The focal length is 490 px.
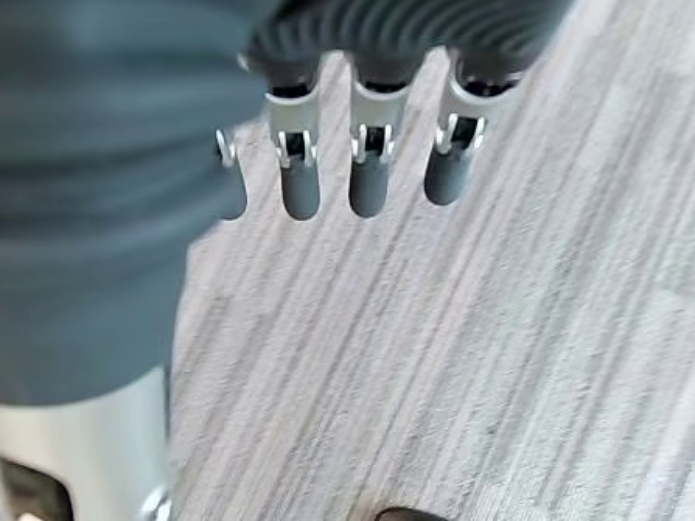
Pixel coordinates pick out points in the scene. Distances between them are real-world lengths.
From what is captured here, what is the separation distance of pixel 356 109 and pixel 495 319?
1.590ft

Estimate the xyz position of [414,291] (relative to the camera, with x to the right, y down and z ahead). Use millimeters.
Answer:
(79, 39, 603)

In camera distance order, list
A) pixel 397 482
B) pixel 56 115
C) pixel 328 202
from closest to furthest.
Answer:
pixel 56 115 < pixel 397 482 < pixel 328 202

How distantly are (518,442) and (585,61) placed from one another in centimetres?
45.1

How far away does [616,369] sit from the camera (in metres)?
0.570

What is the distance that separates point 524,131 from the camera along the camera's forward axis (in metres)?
0.640

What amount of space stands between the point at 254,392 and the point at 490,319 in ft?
0.963

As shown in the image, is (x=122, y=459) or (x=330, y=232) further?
(x=330, y=232)

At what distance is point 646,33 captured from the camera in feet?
2.134

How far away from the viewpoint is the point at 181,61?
0.047 meters

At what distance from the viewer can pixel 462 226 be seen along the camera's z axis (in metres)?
0.618

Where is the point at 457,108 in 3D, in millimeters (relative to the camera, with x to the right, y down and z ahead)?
(29, -40, 142)

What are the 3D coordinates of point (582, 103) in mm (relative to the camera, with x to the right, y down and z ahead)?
(268, -180, 640)

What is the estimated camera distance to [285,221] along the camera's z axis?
641mm

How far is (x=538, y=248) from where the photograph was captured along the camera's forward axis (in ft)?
1.982

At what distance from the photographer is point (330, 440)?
56.7 centimetres

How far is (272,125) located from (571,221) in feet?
1.750

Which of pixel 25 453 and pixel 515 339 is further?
pixel 515 339

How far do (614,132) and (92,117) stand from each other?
681 mm

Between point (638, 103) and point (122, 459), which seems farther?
point (638, 103)

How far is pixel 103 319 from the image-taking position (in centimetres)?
5.2

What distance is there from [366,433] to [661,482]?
30.6cm

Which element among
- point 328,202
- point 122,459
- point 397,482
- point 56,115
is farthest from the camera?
point 328,202
